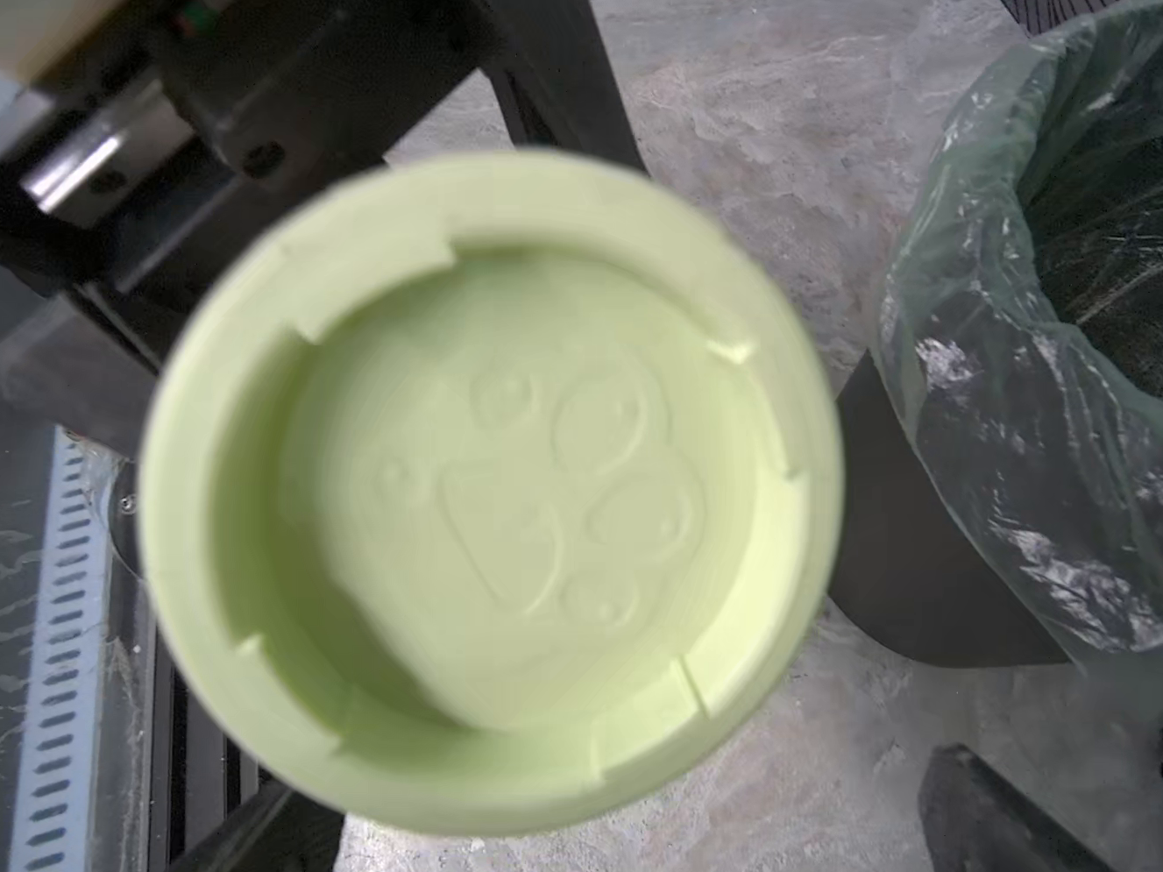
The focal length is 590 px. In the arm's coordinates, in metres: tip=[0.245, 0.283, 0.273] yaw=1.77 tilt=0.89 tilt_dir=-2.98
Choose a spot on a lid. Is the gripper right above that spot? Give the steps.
Lid: pixel (492, 499)
Going straight down, the gripper lands at: (624, 780)
Error right in the image ~ -0.018 m
Error up in the image ~ 0.030 m
Image right, in the arm's axes = (cos(yaw), sin(yaw)) = (cos(1.77), sin(1.77)) = (-0.198, 0.980)
Image up, in the arm's axes = (-sin(yaw), cos(yaw)) = (-0.980, -0.198)
Move = error right * image right + error up * image up = -0.018 * (-0.198, 0.980) + 0.030 * (-0.980, -0.198) = (-0.026, -0.024) m
Goal = tip + move = (0.245, 0.283) + (-0.026, -0.024) = (0.219, 0.259) m
Distance to move = sqrt((-0.026)**2 + (-0.024)**2) = 0.035 m
Lined up (within 0.02 m)? 0.035 >= 0.02, so no
